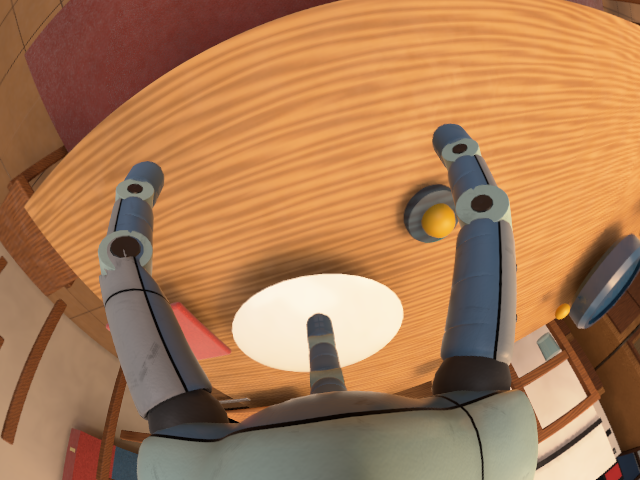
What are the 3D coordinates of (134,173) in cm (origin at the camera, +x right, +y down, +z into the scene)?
(-7.7, -2.8, 9.0)

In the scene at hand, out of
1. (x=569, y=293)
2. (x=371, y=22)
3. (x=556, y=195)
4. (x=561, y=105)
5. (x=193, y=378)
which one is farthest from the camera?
(x=569, y=293)

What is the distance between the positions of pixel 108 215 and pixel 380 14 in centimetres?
46.6

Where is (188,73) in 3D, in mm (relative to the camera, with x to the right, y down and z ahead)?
(-150, -190, 238)

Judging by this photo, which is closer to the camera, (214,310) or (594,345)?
(214,310)

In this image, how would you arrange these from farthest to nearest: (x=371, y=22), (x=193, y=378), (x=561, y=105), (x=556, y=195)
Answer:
(x=556, y=195) → (x=561, y=105) → (x=371, y=22) → (x=193, y=378)

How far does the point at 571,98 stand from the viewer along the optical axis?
0.907 feet

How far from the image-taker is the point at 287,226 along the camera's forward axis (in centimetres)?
38.0

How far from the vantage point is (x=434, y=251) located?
0.447 m

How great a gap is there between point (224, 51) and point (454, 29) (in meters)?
0.278

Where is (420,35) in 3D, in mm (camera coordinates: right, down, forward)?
(120, -243, 237)

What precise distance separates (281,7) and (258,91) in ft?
2.529

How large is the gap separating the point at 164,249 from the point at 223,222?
0.390ft

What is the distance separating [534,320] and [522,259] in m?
0.482

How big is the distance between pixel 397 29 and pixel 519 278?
633 mm

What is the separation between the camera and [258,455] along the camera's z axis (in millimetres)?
22

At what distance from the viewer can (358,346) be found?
18.95 inches

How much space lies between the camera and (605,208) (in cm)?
45.4

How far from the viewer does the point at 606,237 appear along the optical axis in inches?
21.22

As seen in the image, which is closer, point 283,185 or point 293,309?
point 283,185

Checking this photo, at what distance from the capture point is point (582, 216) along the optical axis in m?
0.455

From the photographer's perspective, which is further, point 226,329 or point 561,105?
point 226,329

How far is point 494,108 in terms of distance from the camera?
0.296 m
